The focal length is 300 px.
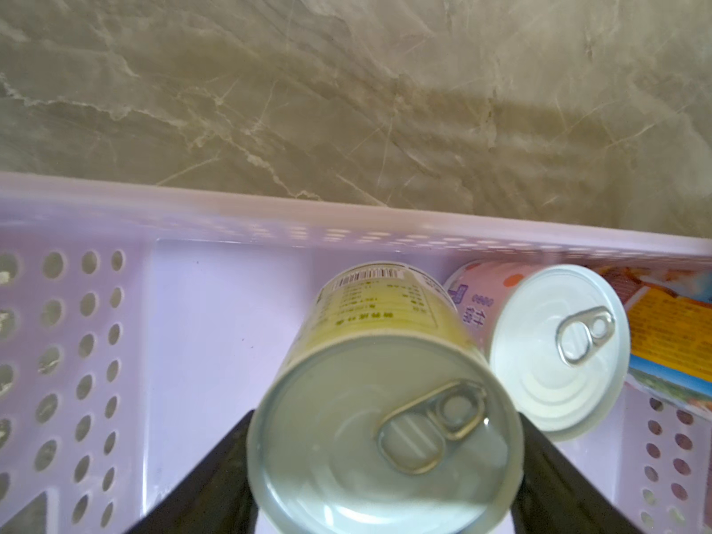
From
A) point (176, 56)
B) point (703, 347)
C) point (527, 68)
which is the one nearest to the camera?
point (703, 347)

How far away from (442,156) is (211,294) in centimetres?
15.1

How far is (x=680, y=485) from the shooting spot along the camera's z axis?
175mm

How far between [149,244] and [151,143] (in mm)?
48

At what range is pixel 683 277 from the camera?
5.35 inches

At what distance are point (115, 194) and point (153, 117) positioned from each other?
9.9cm

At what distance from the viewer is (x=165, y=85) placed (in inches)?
6.13

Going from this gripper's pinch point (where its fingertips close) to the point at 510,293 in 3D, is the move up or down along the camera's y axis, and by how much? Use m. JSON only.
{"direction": "up", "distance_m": 0.037}

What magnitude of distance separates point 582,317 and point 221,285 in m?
0.18

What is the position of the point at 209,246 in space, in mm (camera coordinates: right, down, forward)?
(-75, -10, 161)

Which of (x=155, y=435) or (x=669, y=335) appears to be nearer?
(x=669, y=335)

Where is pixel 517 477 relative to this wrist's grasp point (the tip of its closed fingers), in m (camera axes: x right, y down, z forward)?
(0.032, 0.000, -0.025)

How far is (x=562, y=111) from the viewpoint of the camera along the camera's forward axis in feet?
0.62

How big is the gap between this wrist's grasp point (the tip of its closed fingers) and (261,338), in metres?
0.09

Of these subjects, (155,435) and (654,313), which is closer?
(654,313)

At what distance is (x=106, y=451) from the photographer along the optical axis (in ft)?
0.44

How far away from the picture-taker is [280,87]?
0.16 metres

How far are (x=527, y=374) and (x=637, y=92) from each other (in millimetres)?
220

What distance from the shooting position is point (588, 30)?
19.0 cm

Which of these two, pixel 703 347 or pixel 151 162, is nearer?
pixel 703 347

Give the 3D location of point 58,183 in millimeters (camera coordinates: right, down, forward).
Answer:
(-73, -20, 79)

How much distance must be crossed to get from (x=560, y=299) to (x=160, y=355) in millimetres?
196

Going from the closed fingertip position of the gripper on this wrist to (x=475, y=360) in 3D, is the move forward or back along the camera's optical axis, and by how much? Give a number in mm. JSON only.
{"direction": "back", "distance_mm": 22}

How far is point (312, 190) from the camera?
16.9 cm

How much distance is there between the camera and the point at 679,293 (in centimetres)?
13.2

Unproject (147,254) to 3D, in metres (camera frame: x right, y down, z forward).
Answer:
(-0.101, -0.006, 0.153)

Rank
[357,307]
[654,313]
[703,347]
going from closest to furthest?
[357,307] < [703,347] < [654,313]
